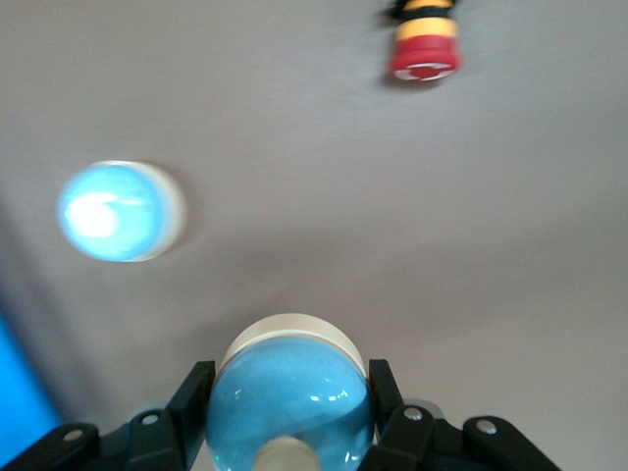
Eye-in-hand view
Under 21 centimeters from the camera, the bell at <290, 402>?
Yes.
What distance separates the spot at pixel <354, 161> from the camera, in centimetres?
Approximately 23.8 centimeters.
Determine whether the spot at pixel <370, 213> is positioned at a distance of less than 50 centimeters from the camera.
Yes.
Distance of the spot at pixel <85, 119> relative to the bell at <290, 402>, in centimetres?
Approximately 21.8 centimeters.
